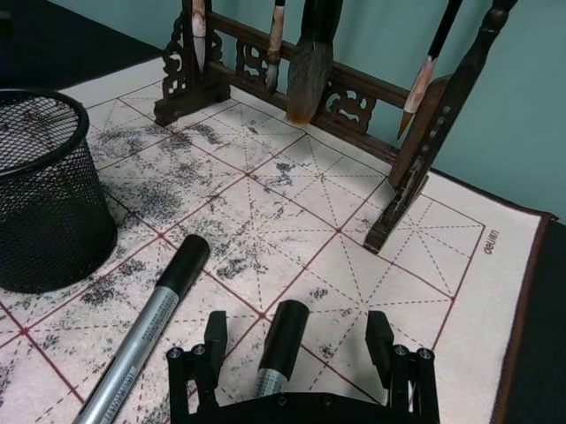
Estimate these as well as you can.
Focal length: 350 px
Q1. Depth check: which is nearer the camera, pixel <538, 15> or pixel <531, 345>?
A: pixel <531, 345>
B: pixel <538, 15>
A1. A: pixel <531, 345>

Q2. whats closer to the camera pixel <210, 46> or the marker at <284, 322>
A: the marker at <284, 322>
B: pixel <210, 46>
A2. A: the marker at <284, 322>

Q3. Looking at this photo, what's the depth of pixel <444, 359>?
A: 0.215 m
B: 0.106 m
C: 0.433 m
D: 0.053 m
A3. A: 0.215 m

Q4. How far from pixel <161, 185> is the marker at <284, 322>?
A: 0.165 m
B: 0.343 m
C: 0.495 m
D: 0.238 m
A4. A: 0.165 m

Q5. what is distance of pixel <161, 185> to the camera
A: 0.297 m
B: 0.160 m
C: 0.086 m
A5. A: 0.297 m

Q6. Distance of pixel <210, 46> relative to pixel <531, 345>?
A: 1.404 m
B: 0.351 m
C: 0.702 m
A6. B: 0.351 m

Q7. Determine the distance from pixel <538, 15> to pixel <444, 359>.
A: 0.509 m
B: 1.877 m
C: 0.265 m
D: 0.977 m
A7. C: 0.265 m

